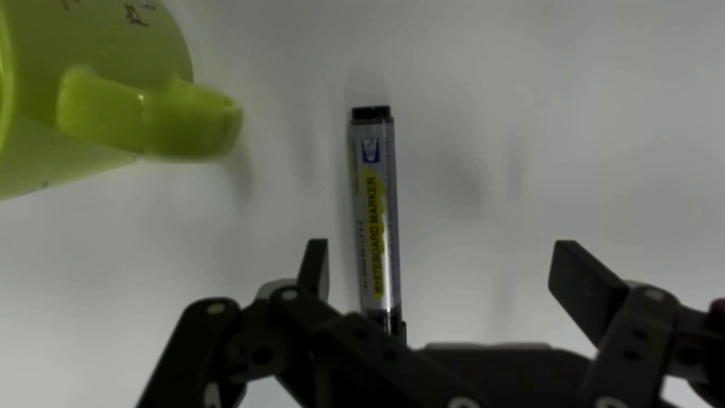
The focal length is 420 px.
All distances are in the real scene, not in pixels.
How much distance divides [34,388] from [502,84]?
0.28m

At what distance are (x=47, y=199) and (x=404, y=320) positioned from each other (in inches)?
7.14

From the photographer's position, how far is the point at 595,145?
18.4cm

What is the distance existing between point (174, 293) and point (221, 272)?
2.7cm

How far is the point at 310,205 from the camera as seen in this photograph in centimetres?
19.5

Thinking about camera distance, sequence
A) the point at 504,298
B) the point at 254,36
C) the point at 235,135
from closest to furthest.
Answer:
the point at 235,135 < the point at 254,36 < the point at 504,298

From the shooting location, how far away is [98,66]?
0.386 ft

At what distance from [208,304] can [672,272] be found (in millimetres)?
207

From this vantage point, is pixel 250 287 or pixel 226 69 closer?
pixel 226 69

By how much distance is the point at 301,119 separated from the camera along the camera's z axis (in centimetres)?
18.5

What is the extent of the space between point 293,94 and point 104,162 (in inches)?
3.08

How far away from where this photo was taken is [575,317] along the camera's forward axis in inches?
5.64

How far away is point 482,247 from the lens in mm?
197

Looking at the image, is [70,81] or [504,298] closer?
[70,81]

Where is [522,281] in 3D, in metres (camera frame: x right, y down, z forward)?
(0.076, 0.036, 0.201)

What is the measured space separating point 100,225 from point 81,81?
0.380 ft

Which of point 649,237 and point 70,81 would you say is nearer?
point 70,81

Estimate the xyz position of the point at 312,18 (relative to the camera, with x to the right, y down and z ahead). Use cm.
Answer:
(-2.2, -7.9, 17.5)

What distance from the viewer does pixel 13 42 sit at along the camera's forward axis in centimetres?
9.2

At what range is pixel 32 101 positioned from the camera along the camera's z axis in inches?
3.86

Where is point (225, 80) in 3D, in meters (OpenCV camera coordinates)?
(-0.061, -0.055, 0.182)

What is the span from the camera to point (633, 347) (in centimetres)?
8.8

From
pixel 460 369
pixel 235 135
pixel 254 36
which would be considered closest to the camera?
pixel 460 369
